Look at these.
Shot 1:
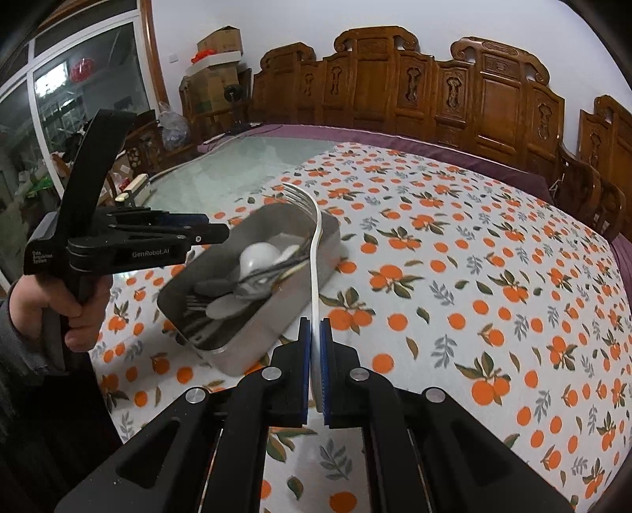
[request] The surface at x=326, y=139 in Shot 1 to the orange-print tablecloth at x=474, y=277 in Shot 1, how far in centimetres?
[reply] About 108.0 centimeters.
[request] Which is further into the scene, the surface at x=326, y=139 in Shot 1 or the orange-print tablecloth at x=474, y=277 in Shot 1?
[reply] The surface at x=326, y=139 in Shot 1.
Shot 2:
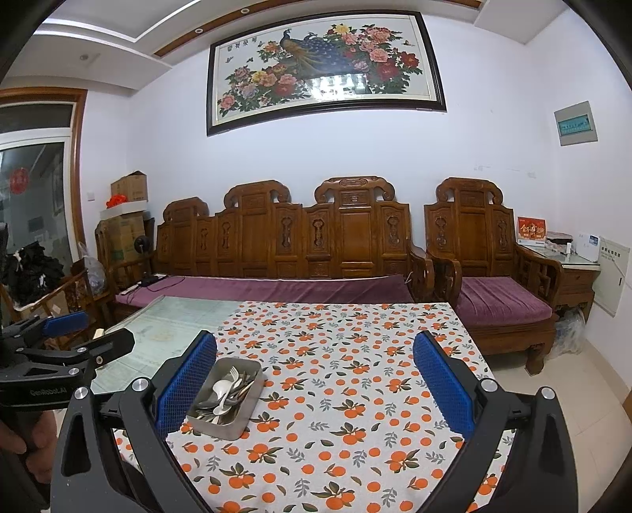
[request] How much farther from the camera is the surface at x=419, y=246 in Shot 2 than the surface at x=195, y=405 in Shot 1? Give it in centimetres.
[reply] 145.9 centimeters.
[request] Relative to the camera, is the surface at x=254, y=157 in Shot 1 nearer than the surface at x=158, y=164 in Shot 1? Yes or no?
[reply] Yes.
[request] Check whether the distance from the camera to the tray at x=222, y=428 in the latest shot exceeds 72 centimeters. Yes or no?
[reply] No.
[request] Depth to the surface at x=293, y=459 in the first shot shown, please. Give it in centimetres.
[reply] About 14.9 centimeters.
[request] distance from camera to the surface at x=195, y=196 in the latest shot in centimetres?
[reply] About 179.1 centimeters.
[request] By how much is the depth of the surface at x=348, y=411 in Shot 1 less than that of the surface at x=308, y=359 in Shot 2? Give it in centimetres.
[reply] 55.9 centimeters.
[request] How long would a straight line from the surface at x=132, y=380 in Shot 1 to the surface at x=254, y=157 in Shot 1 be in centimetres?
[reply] About 65.7 centimeters.
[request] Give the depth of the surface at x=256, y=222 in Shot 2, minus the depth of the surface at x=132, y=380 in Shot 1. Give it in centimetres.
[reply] 148.0 centimeters.
